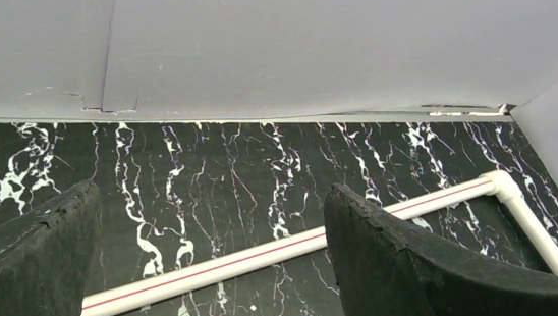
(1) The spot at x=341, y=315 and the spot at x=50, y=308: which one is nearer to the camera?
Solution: the spot at x=50, y=308
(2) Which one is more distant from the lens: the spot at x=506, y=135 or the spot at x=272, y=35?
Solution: the spot at x=506, y=135
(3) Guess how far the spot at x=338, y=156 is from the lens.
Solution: 671mm
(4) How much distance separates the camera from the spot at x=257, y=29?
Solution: 512mm
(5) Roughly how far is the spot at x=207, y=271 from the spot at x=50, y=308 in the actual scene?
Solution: 395mm
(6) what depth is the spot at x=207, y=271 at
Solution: 483mm
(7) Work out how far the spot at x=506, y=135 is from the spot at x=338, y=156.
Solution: 370mm
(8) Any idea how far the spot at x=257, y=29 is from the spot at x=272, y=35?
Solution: 25mm
